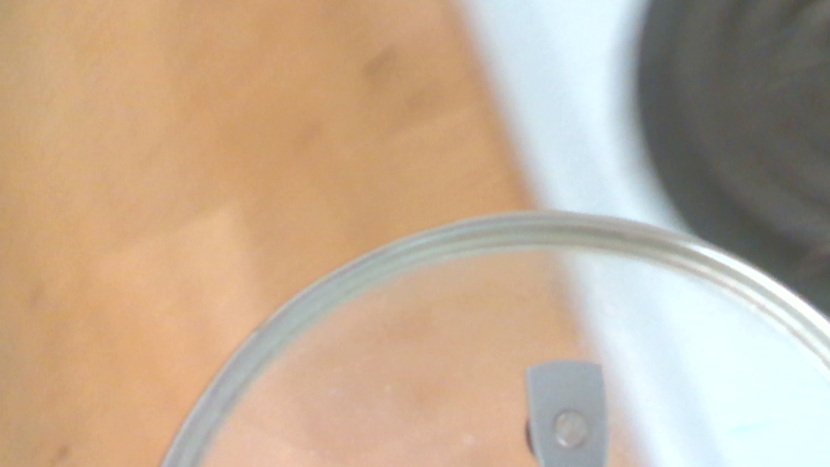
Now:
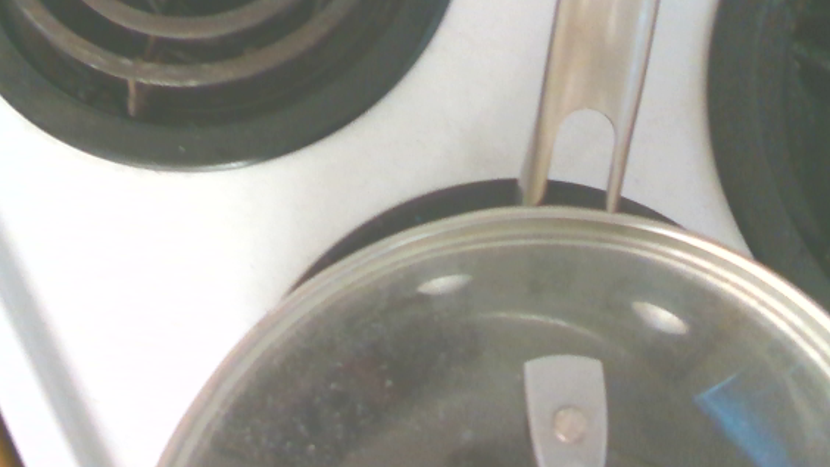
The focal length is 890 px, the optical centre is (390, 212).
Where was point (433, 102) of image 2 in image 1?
out of view
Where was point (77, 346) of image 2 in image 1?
out of view
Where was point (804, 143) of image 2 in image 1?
out of view
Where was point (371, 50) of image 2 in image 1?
out of view
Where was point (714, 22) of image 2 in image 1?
out of view
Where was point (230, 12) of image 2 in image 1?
out of view
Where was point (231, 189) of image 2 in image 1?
out of view
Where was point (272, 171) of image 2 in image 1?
out of view
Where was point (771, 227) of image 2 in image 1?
out of view
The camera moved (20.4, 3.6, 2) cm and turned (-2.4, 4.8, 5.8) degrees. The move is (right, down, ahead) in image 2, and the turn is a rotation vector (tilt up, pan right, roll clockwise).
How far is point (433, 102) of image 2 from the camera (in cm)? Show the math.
Same point in image 1: out of view, so can't triangulate
Estimated depth ≈ 31.9 cm
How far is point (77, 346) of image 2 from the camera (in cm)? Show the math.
Same point in image 1: out of view, so can't triangulate
Estimated depth ≈ 30.3 cm
